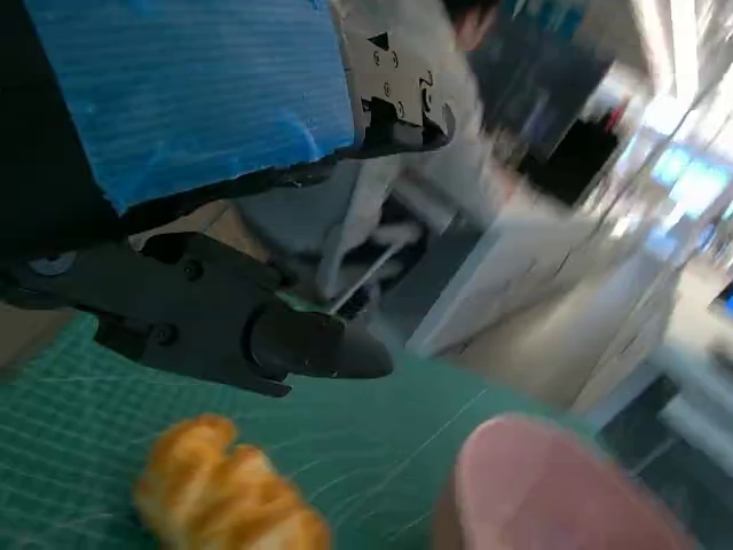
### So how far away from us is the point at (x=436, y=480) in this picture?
~38.1 centimetres.

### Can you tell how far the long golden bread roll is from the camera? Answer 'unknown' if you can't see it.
~21.8 centimetres.

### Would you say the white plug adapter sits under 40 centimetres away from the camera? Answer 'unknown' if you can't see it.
unknown

